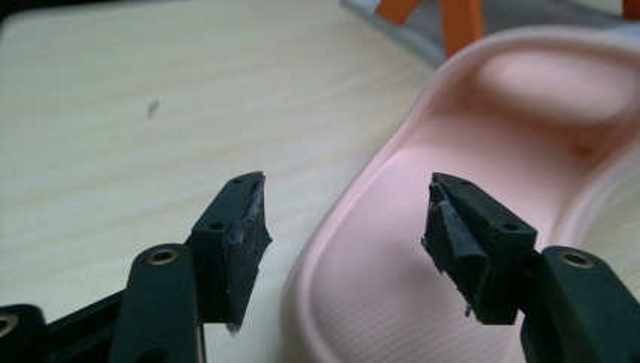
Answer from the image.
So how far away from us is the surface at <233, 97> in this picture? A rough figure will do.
24 centimeters
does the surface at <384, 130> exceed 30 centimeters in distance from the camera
no
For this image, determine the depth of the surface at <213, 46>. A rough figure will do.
30 centimeters
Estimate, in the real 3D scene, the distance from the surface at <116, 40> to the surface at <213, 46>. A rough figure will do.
9 centimeters
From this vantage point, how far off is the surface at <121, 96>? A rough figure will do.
24 centimeters
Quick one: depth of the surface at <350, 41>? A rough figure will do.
31 centimeters
